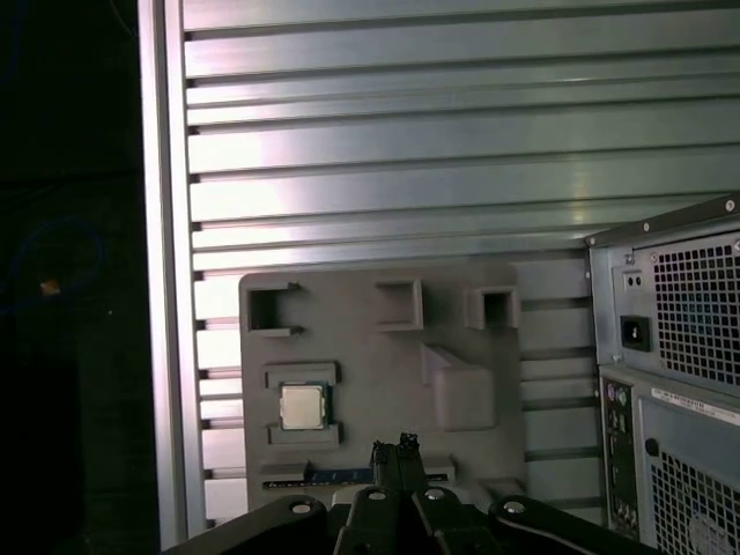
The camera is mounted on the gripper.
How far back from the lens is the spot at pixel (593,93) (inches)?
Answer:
It's about 14.7 in away.
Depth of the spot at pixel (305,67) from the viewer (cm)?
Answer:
I'd estimate 37.5 cm.
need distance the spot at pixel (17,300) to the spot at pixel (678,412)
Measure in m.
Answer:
approx 1.488 m
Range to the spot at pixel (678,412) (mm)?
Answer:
Depth: 263 mm.
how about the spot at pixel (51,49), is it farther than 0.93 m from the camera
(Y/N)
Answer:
Y
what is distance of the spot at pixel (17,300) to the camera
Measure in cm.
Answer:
122.5 cm or so.
